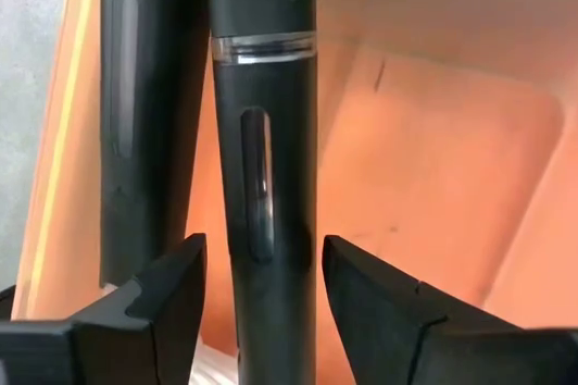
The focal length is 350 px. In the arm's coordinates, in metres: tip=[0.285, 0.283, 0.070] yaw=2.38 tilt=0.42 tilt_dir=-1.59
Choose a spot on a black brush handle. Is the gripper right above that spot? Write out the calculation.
Black brush handle: pixel (261, 157)
Going straight down, the gripper lands at: (271, 254)
Gap right in the picture ≈ 0.001 m
Gap up in the picture ≈ 0.029 m
Picture right, in the arm's axes = (cos(yaw), sin(yaw)) = (cos(2.38), sin(2.38)) = (-0.724, 0.690)
Picture up, in the arm's axes = (-sin(yaw), cos(yaw)) = (-0.690, -0.724)
Move = gap right × picture right + gap up × picture up = 0.001 × (-0.724, 0.690) + 0.029 × (-0.690, -0.724) = (-0.021, -0.020) m
Goal = tip + move = (0.285, 0.283) + (-0.021, -0.020) = (0.264, 0.263) m
Distance to move = √((-0.021)² + (-0.020)²) = 0.029 m
Lined up (within 0.02 m)? 0.029 ≥ 0.02, so no
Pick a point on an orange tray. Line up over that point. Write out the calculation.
Orange tray: pixel (432, 136)
Going straight down, the gripper lands at: (271, 254)
Gap right in the picture ≈ 0.057 m
Gap up in the picture ≈ 0.040 m
Picture right, in the arm's axes = (cos(yaw), sin(yaw)) = (cos(2.38), sin(2.38)) = (-0.724, 0.690)
Picture up, in the arm's axes = (-sin(yaw), cos(yaw)) = (-0.690, -0.724)
Move = gap right × picture right + gap up × picture up = 0.057 × (-0.724, 0.690) + 0.040 × (-0.690, -0.724) = (-0.069, 0.010) m
Goal = tip + move = (0.285, 0.283) + (-0.069, 0.010) = (0.216, 0.293) m
Distance to move = √((-0.069)² + 0.010²) = 0.070 m
Lined up already (within 0.02 m)? 0.070 ≥ 0.02, so no
